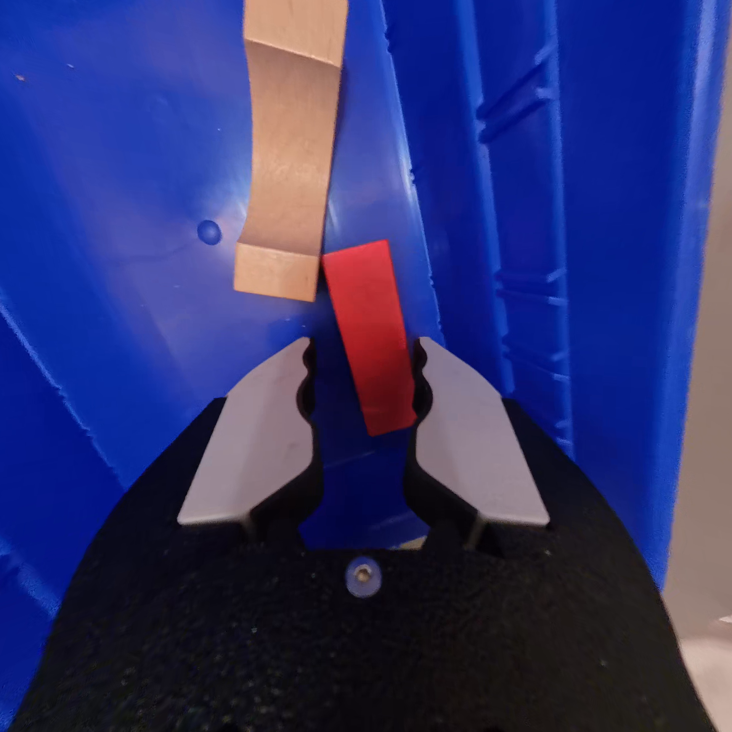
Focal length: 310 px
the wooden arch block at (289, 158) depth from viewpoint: 11.8 cm
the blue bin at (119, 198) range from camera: 12.3 cm
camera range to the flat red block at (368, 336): 13.5 cm
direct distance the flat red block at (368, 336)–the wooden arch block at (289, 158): 7.5 cm
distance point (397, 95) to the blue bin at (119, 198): 12.0 cm
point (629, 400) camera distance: 7.4 cm
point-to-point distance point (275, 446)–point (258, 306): 8.8 cm
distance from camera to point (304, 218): 12.4 cm
